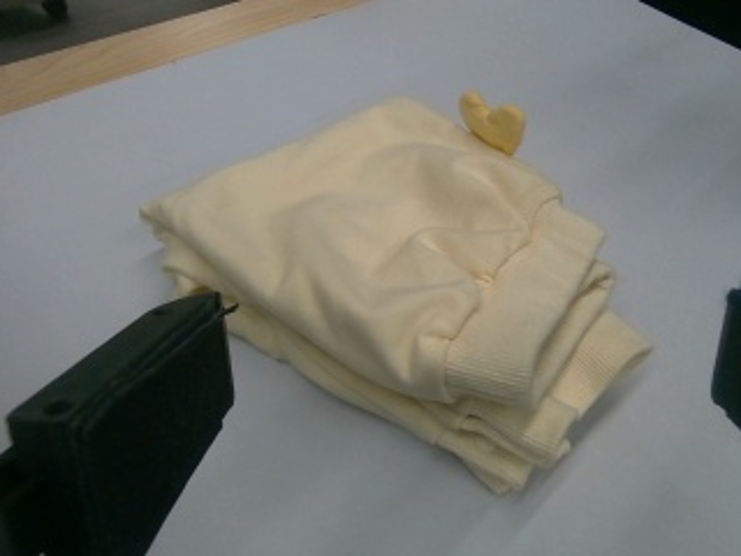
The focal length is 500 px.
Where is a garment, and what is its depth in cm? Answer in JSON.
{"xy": [397, 249], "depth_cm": 21.3}
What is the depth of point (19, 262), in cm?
23.9
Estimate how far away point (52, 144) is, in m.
0.29
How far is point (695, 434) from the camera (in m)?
0.21
